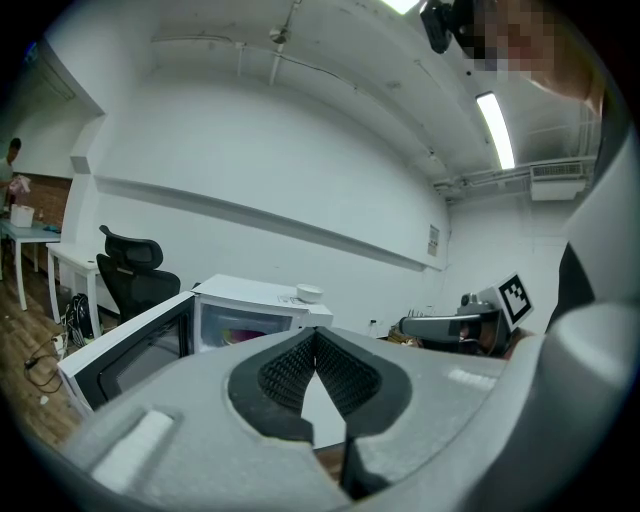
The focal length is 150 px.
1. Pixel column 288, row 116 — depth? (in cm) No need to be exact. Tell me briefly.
Pixel column 288, row 116 is at a depth of 130 cm.
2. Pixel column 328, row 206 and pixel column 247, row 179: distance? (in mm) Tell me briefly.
Straight-line distance, pixel column 328, row 206 to pixel column 247, row 179: 842 mm.
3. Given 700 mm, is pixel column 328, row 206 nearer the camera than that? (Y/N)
N
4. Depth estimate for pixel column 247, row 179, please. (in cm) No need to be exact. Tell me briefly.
Seen from the camera, pixel column 247, row 179 lies at a depth of 124 cm.
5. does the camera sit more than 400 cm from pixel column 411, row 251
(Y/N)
N
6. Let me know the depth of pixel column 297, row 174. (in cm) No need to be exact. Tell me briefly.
The range from the camera to pixel column 297, row 174 is 141 cm.
